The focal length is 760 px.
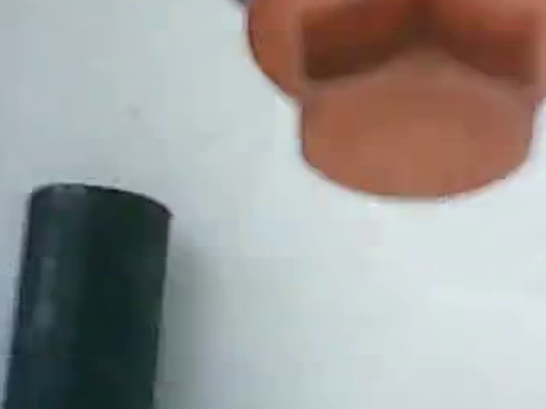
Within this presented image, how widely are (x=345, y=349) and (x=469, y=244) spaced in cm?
4.9

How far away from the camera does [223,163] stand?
220 millimetres

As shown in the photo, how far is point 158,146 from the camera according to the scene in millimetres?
217

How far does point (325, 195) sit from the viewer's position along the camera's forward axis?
0.23 metres

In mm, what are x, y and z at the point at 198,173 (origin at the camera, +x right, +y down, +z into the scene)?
(-22, -9, 220)

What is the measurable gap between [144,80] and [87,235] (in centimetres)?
5.0

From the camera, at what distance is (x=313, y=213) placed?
0.23 metres

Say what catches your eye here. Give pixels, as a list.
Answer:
- copper bolt (416, 66)

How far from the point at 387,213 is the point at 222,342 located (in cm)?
6.3

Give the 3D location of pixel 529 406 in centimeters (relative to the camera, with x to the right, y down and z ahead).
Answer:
(8.1, 6.4, 24.9)

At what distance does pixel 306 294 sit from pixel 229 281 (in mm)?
24

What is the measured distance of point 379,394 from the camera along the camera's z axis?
0.794 feet

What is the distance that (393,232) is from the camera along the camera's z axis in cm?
23.1

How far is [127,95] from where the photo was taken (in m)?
0.21

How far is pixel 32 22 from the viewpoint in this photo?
206mm
